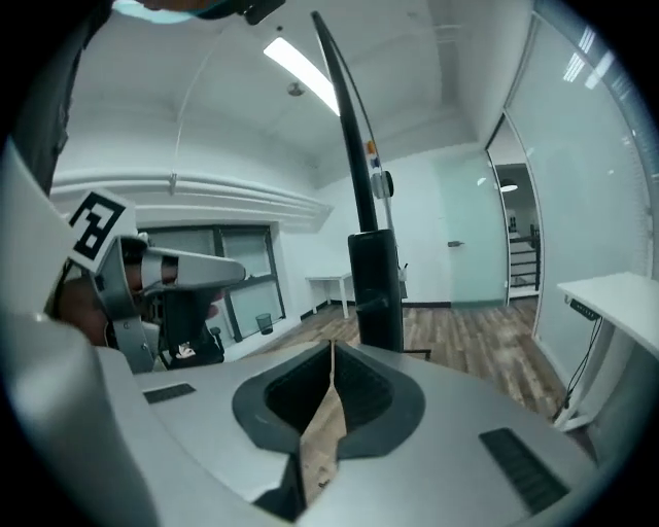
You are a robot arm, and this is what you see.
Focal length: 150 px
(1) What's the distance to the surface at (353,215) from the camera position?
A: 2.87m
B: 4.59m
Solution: A
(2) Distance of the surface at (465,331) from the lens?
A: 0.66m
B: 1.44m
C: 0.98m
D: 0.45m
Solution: B
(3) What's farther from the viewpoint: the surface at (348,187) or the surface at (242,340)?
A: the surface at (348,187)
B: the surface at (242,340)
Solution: A
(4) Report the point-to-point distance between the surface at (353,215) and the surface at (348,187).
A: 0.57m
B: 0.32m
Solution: A
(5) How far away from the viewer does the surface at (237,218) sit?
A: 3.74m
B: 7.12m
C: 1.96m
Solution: C
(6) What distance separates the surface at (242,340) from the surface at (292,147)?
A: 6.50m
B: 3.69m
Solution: B
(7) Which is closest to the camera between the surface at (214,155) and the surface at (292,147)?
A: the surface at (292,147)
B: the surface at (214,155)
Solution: B
